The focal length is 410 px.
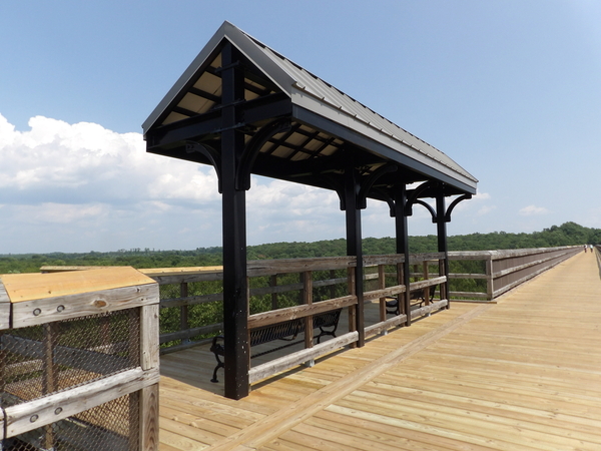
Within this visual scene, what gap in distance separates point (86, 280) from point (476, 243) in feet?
200

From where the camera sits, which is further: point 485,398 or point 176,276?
point 176,276

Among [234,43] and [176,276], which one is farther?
[176,276]

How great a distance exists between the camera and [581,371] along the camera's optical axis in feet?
15.6

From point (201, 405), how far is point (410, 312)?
4.79 metres

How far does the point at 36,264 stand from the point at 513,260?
164 ft

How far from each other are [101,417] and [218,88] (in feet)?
12.5

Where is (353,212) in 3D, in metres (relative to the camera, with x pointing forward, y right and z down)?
(6.19, 0.80, -0.19)

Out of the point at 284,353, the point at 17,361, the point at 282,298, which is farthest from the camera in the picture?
the point at 282,298

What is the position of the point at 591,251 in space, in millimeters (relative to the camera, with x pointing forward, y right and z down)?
(62531, 44564, 3912)

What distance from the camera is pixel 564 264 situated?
28.0 m

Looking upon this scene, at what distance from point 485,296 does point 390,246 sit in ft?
79.9

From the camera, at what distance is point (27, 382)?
3.03 metres

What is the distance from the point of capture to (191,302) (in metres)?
6.35

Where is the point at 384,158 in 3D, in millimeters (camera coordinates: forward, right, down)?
(5961, 1221, -972)

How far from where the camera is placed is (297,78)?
14.0 ft

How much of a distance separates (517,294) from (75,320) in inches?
486

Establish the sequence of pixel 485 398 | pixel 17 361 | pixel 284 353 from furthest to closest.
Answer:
1. pixel 284 353
2. pixel 485 398
3. pixel 17 361

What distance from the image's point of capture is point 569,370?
4.80m

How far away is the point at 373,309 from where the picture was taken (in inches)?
401

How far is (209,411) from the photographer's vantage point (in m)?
3.74

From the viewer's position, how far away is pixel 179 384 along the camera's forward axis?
179 inches

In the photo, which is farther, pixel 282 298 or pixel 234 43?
pixel 282 298
